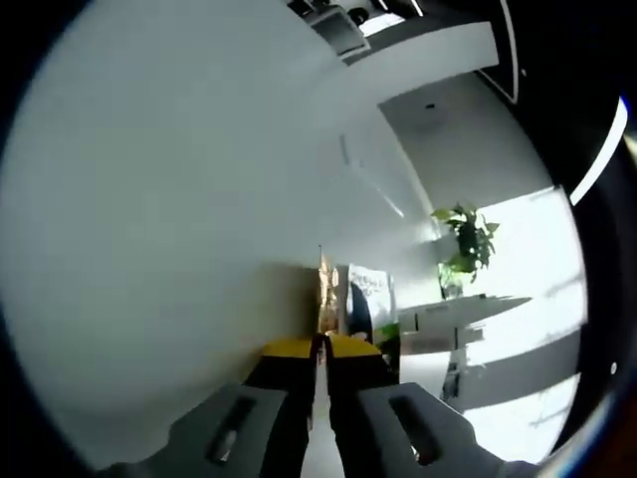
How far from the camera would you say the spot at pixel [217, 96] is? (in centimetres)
10.7 centimetres.

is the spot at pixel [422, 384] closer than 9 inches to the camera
Nope.

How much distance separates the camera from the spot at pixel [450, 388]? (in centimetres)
143.3 centimetres.

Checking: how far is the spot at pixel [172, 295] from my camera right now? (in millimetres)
69 millimetres.

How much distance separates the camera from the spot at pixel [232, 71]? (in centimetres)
12.1 centimetres.

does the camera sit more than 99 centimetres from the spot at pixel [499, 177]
Yep.

